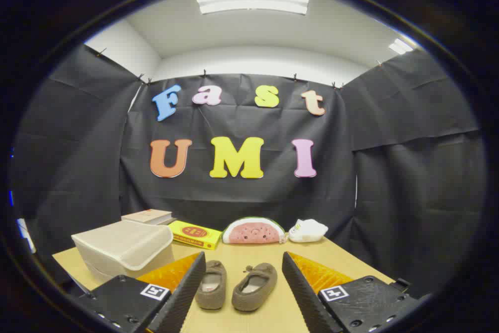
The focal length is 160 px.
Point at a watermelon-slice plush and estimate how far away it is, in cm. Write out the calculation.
Pixel: (254, 229)
Edge pixels: (224, 230), (283, 230)
Apparent size = 283 − 224 = 59 px
Actual size ≈ 28.8 cm
Depth = focal length × actual size / apparent size = 160 × 28.8 / 59 = 78.1 cm
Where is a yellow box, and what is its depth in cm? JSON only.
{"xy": [200, 237], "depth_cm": 67.2}
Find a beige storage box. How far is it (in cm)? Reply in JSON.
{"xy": [134, 250], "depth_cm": 25.5}
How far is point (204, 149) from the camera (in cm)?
108.9
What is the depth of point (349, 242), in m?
1.040
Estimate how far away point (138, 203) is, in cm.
101.2
